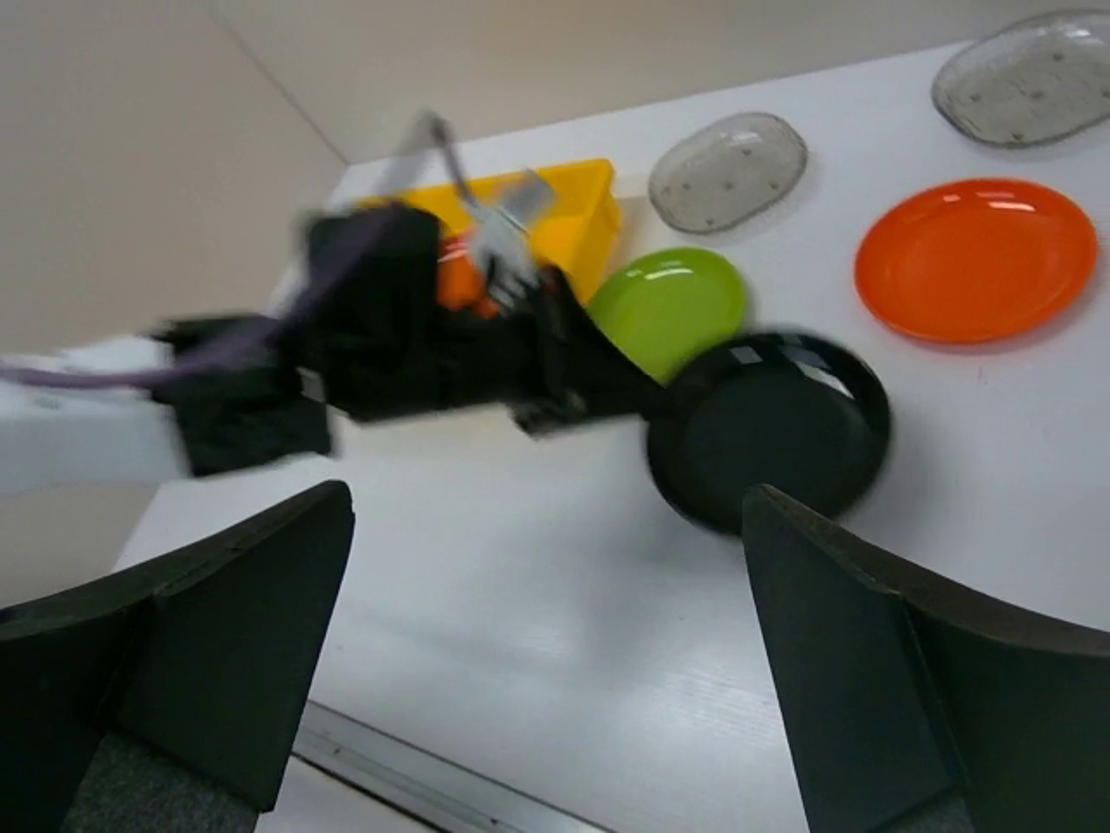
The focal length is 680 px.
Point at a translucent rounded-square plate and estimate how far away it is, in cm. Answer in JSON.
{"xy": [741, 163], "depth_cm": 65.6}
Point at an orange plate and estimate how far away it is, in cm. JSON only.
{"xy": [977, 259], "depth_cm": 49.4}
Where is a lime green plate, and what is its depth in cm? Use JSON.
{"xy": [677, 302], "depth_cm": 60.0}
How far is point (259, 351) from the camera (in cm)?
32.1
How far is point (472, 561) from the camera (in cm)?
56.5
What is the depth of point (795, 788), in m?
0.385
